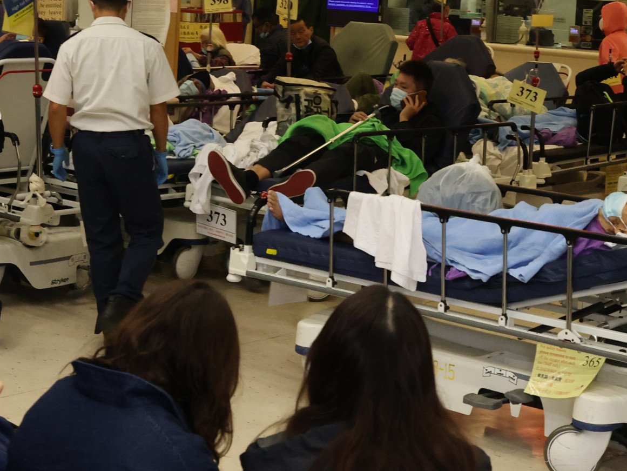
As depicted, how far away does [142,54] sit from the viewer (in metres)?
6.51

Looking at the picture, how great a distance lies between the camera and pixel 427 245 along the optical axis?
5.77 meters

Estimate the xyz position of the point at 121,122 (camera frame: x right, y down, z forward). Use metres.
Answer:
(-0.84, -0.49, 6.51)

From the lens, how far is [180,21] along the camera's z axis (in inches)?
386

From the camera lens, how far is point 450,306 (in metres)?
5.70

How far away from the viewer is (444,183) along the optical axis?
6137 millimetres

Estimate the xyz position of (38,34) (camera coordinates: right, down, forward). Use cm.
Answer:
(-167, -122, 903)

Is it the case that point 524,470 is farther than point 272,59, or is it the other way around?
point 272,59

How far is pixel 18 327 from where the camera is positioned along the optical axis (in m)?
7.11

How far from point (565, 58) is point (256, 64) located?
6.02m

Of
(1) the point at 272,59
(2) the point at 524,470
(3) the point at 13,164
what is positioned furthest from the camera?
(1) the point at 272,59

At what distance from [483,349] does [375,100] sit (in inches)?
171

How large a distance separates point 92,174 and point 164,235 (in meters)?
1.40

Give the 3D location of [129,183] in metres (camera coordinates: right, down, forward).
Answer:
(-0.82, -0.23, 6.61)

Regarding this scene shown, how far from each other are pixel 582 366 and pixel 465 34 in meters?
8.42

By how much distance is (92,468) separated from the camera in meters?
2.47

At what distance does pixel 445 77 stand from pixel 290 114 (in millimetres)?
1727

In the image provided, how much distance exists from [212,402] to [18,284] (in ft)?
18.5

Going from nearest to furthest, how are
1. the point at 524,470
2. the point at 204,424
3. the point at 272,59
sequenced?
the point at 204,424
the point at 524,470
the point at 272,59

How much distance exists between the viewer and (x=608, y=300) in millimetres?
5824

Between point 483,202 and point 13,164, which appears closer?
point 483,202

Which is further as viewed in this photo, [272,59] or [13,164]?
[272,59]

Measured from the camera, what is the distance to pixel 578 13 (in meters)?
16.9
